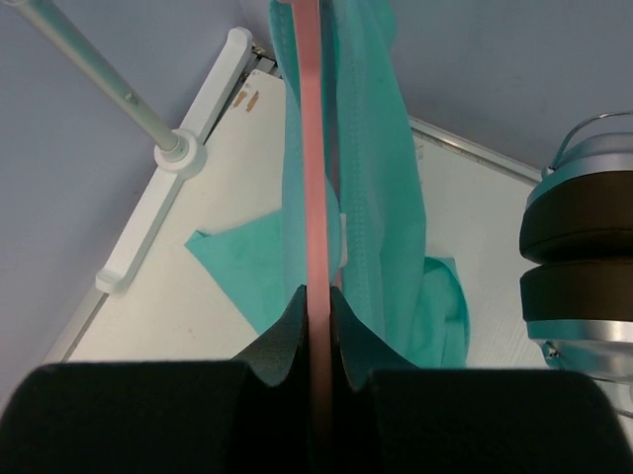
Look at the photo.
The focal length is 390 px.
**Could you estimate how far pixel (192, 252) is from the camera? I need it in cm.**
47.3cm from the camera.

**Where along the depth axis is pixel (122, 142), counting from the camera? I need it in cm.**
It's about 43.1cm away.

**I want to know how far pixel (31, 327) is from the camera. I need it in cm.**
Estimated at 43.4cm.

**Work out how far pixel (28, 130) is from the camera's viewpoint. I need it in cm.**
33.5cm from the camera.

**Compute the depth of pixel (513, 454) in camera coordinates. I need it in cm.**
Roughly 2.9cm from the viewpoint.

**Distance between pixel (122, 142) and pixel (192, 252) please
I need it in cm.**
14.6cm

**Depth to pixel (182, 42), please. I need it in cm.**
Roughly 45.6cm.

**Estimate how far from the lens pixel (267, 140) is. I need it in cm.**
Depth: 49.8cm.

